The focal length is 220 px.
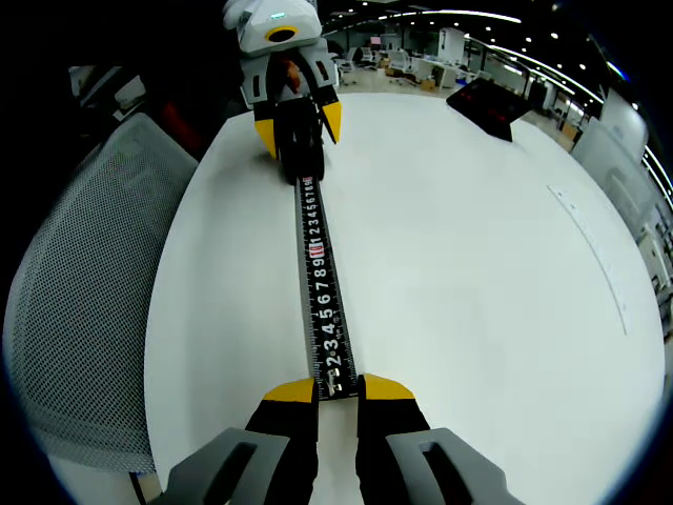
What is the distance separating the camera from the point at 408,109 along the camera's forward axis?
35.4 cm

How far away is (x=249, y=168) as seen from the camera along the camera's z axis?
0.258 meters

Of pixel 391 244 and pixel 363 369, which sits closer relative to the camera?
pixel 363 369

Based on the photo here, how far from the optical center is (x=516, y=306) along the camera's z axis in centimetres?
14.2

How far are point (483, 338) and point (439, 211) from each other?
4.85 inches

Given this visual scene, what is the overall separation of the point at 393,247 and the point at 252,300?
0.117 meters

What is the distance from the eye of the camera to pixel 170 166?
257 millimetres

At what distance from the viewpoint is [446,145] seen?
27.1 cm

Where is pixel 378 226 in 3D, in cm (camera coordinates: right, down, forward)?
(3.3, -3.4, 18.7)

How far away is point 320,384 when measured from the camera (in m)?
0.109

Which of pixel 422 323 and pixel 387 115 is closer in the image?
pixel 422 323

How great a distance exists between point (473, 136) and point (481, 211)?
0.764 ft

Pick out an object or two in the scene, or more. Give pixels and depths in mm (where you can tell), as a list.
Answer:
- grey mesh chair (89, 274)
- case (302, 142): 201 mm

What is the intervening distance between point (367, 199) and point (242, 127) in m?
0.354

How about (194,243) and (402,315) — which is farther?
(194,243)

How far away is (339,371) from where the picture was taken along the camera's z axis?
11.3 cm

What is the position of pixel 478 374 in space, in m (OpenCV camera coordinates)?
(0.097, 0.074, 0.119)

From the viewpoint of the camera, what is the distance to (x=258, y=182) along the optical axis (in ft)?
0.776
